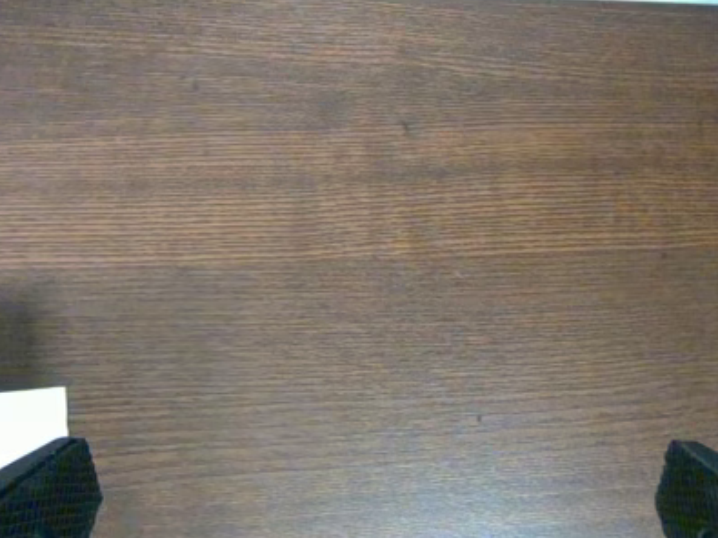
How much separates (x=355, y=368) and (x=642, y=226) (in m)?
0.18

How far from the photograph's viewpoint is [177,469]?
28.5 centimetres

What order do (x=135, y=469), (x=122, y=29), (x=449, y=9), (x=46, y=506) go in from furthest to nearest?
(x=449, y=9), (x=122, y=29), (x=135, y=469), (x=46, y=506)

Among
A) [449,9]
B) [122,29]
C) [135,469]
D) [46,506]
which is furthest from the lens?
[449,9]

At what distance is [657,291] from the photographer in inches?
12.90

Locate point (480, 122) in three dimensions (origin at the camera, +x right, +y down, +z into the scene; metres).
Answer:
(0.068, -0.082, 0.326)

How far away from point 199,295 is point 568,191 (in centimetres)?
20.7

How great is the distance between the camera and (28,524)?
79 millimetres

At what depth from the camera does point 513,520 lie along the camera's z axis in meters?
0.30

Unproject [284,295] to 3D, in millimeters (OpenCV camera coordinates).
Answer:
(-38, 13, 301)

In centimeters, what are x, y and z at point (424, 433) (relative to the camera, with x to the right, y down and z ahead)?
(3.4, 8.4, 30.2)

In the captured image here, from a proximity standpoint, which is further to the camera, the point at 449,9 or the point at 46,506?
the point at 449,9

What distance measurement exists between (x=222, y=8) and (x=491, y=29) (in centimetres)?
15.1

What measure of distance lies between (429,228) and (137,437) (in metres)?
0.18

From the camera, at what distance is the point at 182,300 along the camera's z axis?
0.966ft

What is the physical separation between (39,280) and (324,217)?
0.14 m

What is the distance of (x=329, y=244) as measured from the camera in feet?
1.01

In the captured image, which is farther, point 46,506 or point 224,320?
point 224,320

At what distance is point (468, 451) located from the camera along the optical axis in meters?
0.30

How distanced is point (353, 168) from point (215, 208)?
0.245 feet

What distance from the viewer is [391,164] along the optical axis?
316 mm

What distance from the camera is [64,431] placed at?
23.3 cm
